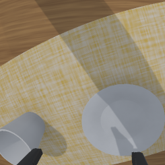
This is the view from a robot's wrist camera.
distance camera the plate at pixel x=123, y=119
Approximately 10.9 in.
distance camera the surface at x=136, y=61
Approximately 9.7 in.
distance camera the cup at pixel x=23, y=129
Approximately 9.7 in.
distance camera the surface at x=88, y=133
Approximately 11.3 in.
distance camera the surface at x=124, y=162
Approximately 12.3 in.
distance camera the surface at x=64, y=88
Approximately 11.3 in.
